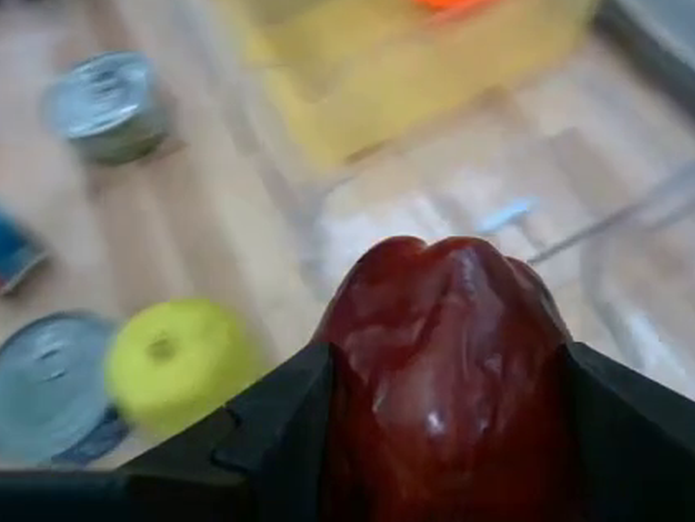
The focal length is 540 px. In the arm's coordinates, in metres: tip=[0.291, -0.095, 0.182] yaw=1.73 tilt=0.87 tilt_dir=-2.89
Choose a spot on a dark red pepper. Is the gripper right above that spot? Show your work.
Dark red pepper: at (451, 476)
Where the gripper would land: (447, 364)
Error right in the image ≈ 0.000 m
Error up in the image ≈ -0.024 m
Image right, in the arm's axes = (cos(yaw), sin(yaw)) = (cos(1.73), sin(1.73)) = (-0.159, 0.987)
Image up, in the arm's axes = (-sin(yaw), cos(yaw)) = (-0.987, -0.159)
Move = error right · image right + error up · image up = 0.000 · (-0.159, 0.987) + (-0.024) · (-0.987, -0.159) = (0.024, 0.004) m
Goal = tip + move = (0.291, -0.095) + (0.024, 0.004) = (0.315, -0.091) m
Distance to move = √(0.024² + 0.004²) = 0.024 m
Lined up (within 0.02 m)? 0.024 ≥ 0.02, so no
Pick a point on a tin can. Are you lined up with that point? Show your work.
Tin can: at (106, 114)
Where the gripper would land: (447, 364)
Error right in the image ≈ -0.239 m
Error up in the image ≈ 0.252 m
Image right, in the arm's axes = (cos(yaw), sin(yaw)) = (cos(1.73), sin(1.73)) = (-0.159, 0.987)
Image up, in the arm's axes = (-sin(yaw), cos(yaw)) = (-0.987, -0.159)
Move = error right · image right + error up · image up = -0.239 · (-0.159, 0.987) + 0.252 · (-0.987, -0.159) = (-0.211, -0.276) m
Goal = tip + move = (0.291, -0.095) + (-0.211, -0.276) = (0.080, -0.371) m
Distance to move = √((-0.211)² + (-0.276)²) = 0.347 m
Lined up (within 0.02 m)? 0.347 ≥ 0.02, so no
